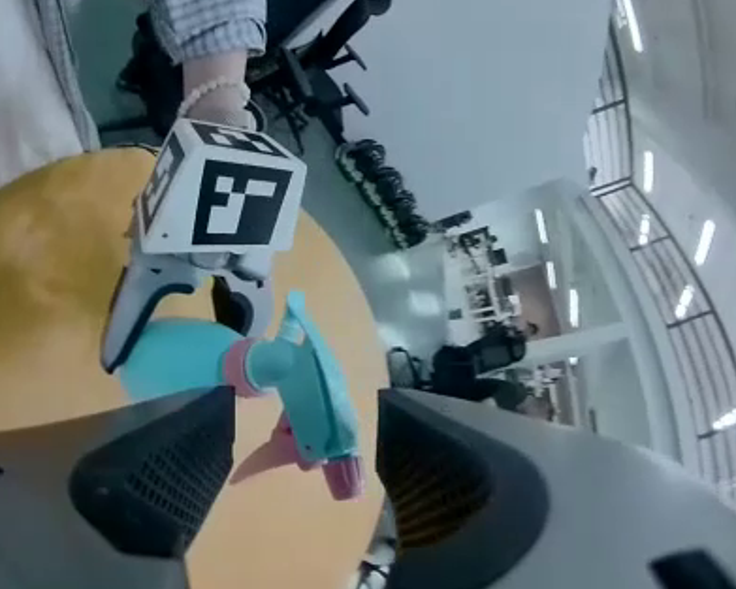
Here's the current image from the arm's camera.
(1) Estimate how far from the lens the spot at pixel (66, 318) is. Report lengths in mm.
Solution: I'd estimate 214 millimetres.
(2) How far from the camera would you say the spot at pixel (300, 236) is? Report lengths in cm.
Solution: Depth: 65.0 centimetres.
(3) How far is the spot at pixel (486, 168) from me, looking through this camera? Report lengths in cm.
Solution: Depth: 286.8 centimetres.
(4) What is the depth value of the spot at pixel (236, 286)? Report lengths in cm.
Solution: 20.0 centimetres, roughly.
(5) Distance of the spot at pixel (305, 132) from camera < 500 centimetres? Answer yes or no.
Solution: Yes
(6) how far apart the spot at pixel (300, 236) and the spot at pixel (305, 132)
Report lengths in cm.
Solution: Somewhere around 210.6 centimetres.
